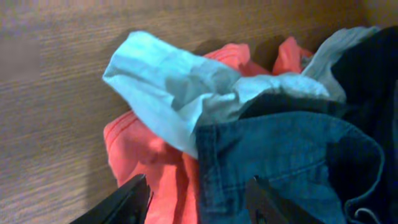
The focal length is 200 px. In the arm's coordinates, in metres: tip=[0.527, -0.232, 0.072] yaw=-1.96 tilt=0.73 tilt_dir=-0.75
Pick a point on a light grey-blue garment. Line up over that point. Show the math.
Light grey-blue garment: pixel (168, 87)
Spot straight below the gripper: (175, 177)
Offset right in the image ≈ -0.007 m
Offset up in the image ≈ 0.068 m
Image right, in the arm's axes = (cos(yaw), sin(yaw)) = (cos(-1.96), sin(-1.96)) = (-0.379, -0.925)
Image up, in the arm's axes = (-sin(yaw), cos(yaw)) = (0.925, -0.379)
Move = offset right × image right + offset up × image up = -0.007 × (-0.379, -0.925) + 0.068 × (0.925, -0.379) = (0.066, -0.019) m
Goal = tip + move = (0.527, -0.232) + (0.066, -0.019) = (0.593, -0.251) m
Distance to move = √(0.066² + (-0.019)²) = 0.069 m
Lined up to begin with (within 0.02 m)? 0.069 ≥ 0.02, so no
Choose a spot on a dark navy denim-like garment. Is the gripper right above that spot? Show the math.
Dark navy denim-like garment: pixel (286, 155)
Spot straight below the gripper: (175, 177)
Offset right in the image ≈ 0.069 m
Offset up in the image ≈ 0.015 m
Image right, in the arm's axes = (cos(yaw), sin(yaw)) = (cos(-1.96), sin(-1.96)) = (-0.379, -0.925)
Image up, in the arm's axes = (-sin(yaw), cos(yaw)) = (0.925, -0.379)
Move = offset right × image right + offset up × image up = 0.069 × (-0.379, -0.925) + 0.015 × (0.925, -0.379) = (-0.012, -0.070) m
Goal = tip + move = (0.527, -0.232) + (-0.012, -0.070) = (0.515, -0.302) m
Distance to move = √((-0.012)² + (-0.070)²) = 0.071 m
Lined up (within 0.02 m)? 0.071 ≥ 0.02, so no
